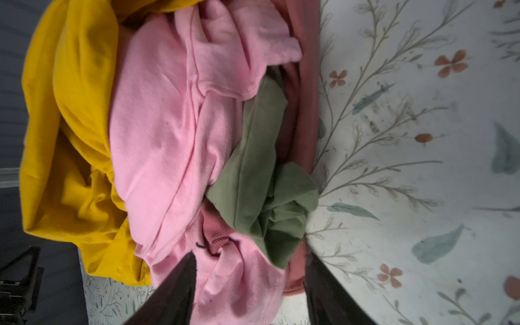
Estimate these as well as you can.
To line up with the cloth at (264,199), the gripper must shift right.
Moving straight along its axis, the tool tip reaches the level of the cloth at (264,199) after 0.036 meters.
